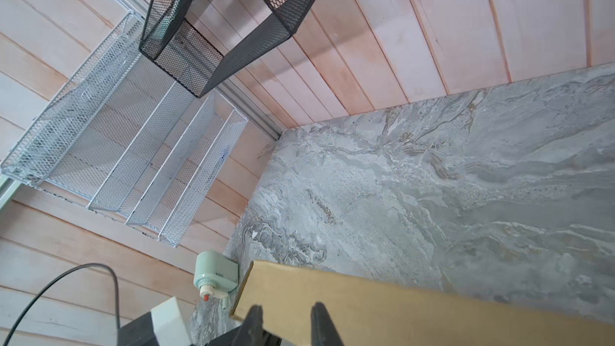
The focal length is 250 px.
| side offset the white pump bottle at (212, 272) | 14.0 cm to the left |
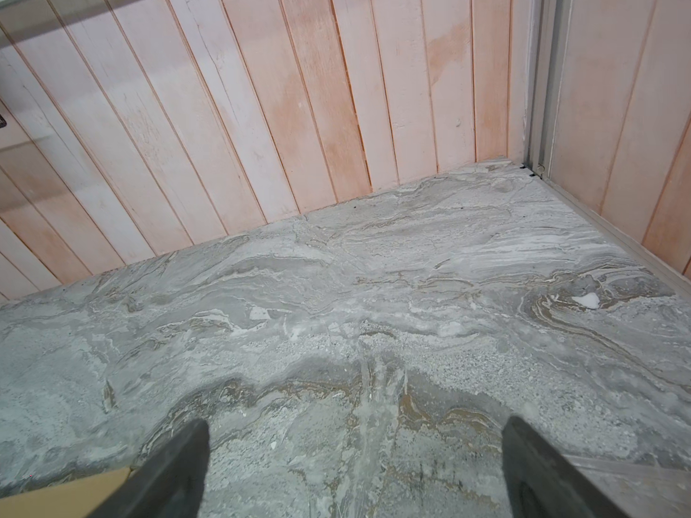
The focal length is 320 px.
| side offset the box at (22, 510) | 23.9 cm to the left |
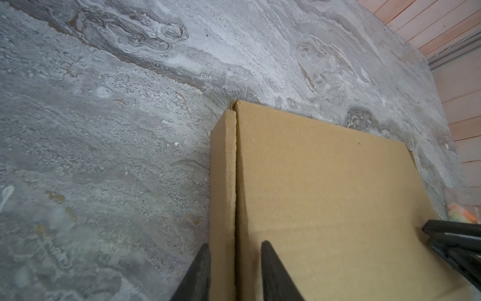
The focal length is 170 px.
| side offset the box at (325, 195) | 7.9 cm to the right |
